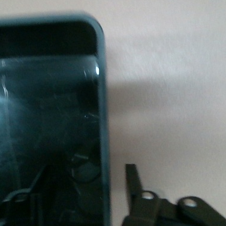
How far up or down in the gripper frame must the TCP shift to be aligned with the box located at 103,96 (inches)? Shift 2.4 inches up to line up.
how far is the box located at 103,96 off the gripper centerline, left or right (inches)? That's 0.4 inches right.
